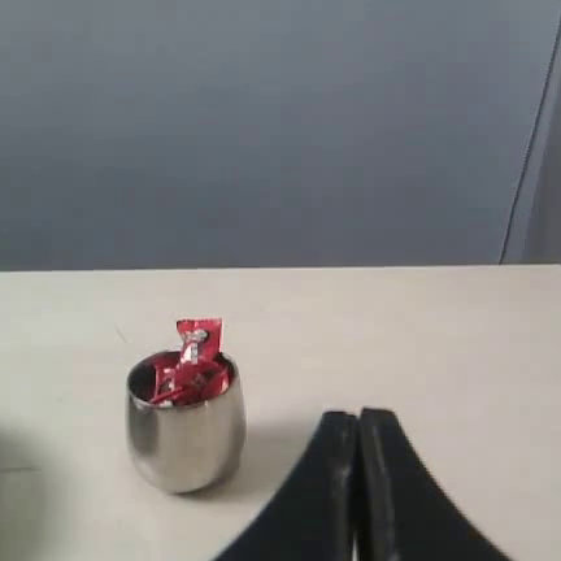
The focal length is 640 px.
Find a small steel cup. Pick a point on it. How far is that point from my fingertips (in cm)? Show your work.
Where the fingertips would meet: pixel (357, 455), depth ~ 12.0 cm
Small steel cup: pixel (186, 448), depth ~ 38.4 cm
Ahead = object depth - fingertip depth = 38.4 - 12.0 = 26.4 cm
Right of the fingertips ~ -10.4 cm
Down from the fingertips ~ 6.6 cm
Straight-line distance = sqrt(ahead**2 + right**2 + down**2) = sqrt(26.4**2 + (-10.4)**2 + 6.6**2) = 29.1 cm
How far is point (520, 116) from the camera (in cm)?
105.2
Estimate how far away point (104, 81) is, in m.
0.887
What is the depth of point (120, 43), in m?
0.872
